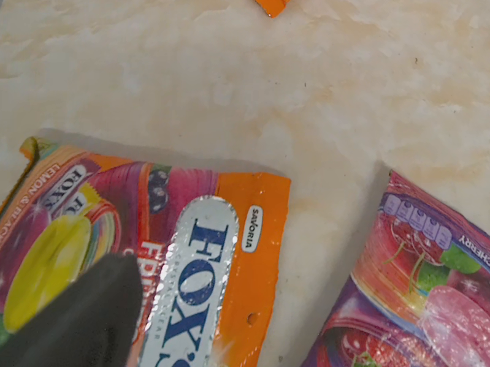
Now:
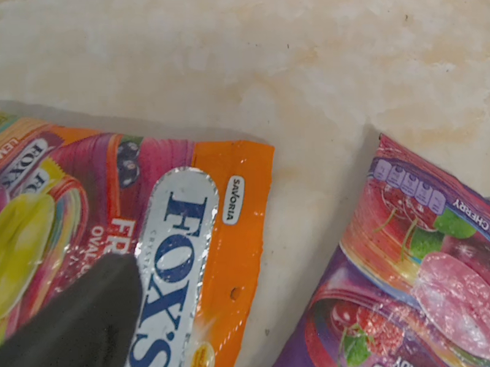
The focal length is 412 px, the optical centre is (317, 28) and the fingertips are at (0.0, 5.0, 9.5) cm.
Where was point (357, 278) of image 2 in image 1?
[367, 308]
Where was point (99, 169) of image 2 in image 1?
[131, 195]
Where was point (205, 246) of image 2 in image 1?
[225, 272]
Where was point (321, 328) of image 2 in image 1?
[332, 355]
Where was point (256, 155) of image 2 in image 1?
[273, 187]
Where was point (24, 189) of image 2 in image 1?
[64, 211]
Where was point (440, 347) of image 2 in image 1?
out of view
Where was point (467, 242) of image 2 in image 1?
[472, 277]
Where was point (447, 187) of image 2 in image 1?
[454, 223]
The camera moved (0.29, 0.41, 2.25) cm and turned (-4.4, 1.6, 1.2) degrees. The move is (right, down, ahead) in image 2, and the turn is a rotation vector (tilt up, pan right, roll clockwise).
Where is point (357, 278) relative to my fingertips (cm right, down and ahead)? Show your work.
Match in image 1: (367, 308)
Lens distortion: small, but non-square pixels can throw off triangulation
Depth ≈ 20.6 cm
Right of the camera ≈ 2.0 cm
Down from the camera ≈ 11.7 cm
From the fingertips = (right, down, depth) - fingertips = (2.0, 11.7, 20.6) - (0.0, 5.0, 9.5) = (2.0, 6.7, 11.1) cm
Between the fingers? no
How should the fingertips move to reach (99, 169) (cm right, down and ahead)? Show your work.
Match in image 1: (131, 195)
Lens distortion: small
With the camera's turn undone = (131, 195) rotated by (4.4, -1.6, -1.2) degrees = (126, 165)
Shift in x = 126 - 99 = 27 px
Pixels from centre = 126 - 317 = -191 px
Depth = (focal length · move right - pixels from centre · move ahead) / shift = (412 · 0.29 - (-191) · 2.25) / 27 = (119.48 - (-429.75)) / 27 = 549.23 / 27 = 20.3 cm
Right of the camera ≈ -10.8 cm
Down from the camera ≈ 6.5 cm
From the fingertips = (right, down, depth) - fingertips = (-10.8, 6.5, 20.3) - (0.0, 5.0, 9.5) = (-10.8, 1.5, 10.8) cm
Between the fingers? no
